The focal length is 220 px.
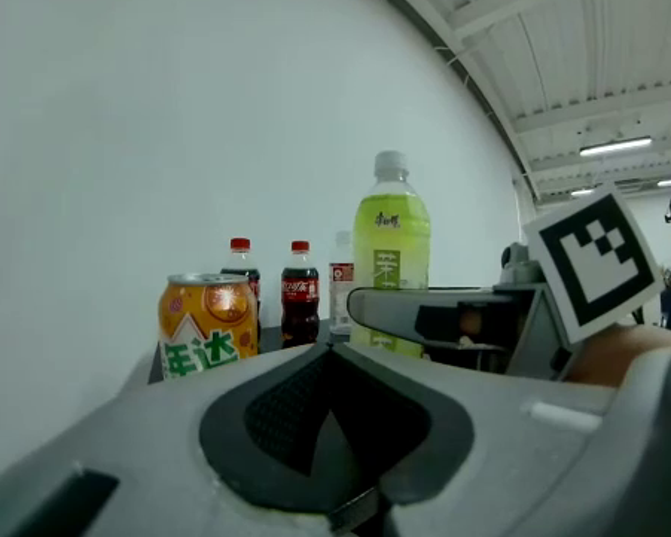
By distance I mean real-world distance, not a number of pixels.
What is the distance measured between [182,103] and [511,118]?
3619mm

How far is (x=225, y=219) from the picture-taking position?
1.316 ft

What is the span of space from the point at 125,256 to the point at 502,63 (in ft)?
9.433

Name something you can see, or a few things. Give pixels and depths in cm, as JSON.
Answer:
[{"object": "bottle", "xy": [389, 250], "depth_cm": 16.5}, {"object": "can", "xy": [207, 325], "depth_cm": 11.3}]

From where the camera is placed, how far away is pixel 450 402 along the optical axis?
0.205 feet

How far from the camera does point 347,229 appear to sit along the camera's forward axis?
1.960 feet

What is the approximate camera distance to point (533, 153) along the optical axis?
295.3cm

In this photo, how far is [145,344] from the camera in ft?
1.051

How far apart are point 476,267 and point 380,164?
54.54 inches

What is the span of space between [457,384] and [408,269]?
102 mm

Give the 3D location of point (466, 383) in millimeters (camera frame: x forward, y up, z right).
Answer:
(73, -43, 47)

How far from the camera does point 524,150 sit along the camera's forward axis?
2851 millimetres

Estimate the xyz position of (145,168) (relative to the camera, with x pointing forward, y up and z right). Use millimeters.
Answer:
(298, 164, -337)

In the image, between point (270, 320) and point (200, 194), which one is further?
point (270, 320)

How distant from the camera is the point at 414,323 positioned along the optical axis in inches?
5.05

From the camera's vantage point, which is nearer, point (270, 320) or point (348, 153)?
point (270, 320)

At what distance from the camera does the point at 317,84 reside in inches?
20.24

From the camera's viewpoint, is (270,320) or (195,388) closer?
(195,388)
